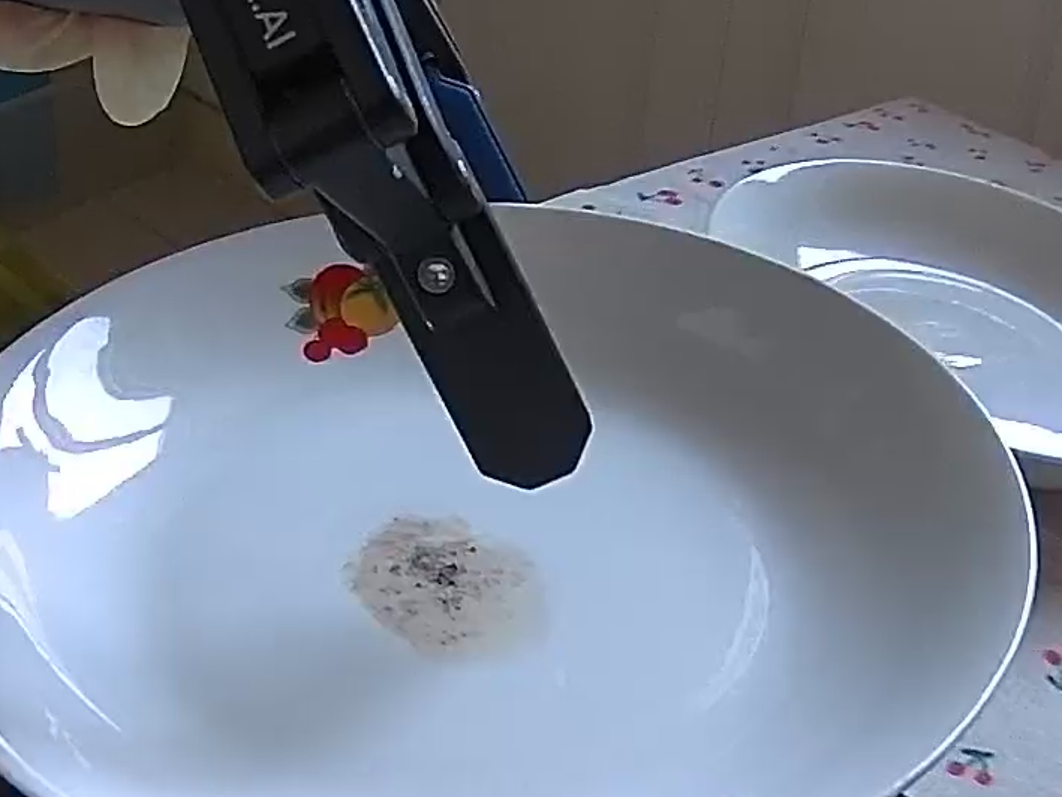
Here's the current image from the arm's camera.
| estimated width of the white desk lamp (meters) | Not in this picture. |
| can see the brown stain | Yes. |
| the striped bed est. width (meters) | No striped bed visible. |
